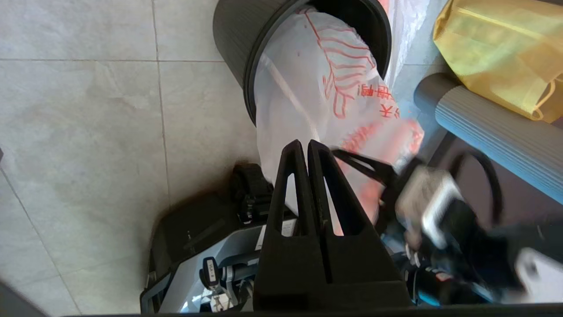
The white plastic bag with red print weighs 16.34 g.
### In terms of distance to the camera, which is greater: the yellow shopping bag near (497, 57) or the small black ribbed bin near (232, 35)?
yellow shopping bag

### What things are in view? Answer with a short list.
Dark bin, white plastic bag with red print, yellow bag, grey ribbed cylinder, black gripper, tiled floor

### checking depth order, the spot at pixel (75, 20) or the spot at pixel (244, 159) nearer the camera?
spot at pixel (75, 20)

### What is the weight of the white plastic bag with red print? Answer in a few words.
16.34 g

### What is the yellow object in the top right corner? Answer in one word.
Bag

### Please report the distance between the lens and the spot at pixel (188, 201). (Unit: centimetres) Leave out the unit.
85.2

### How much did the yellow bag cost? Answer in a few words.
Can't tell from the photo.

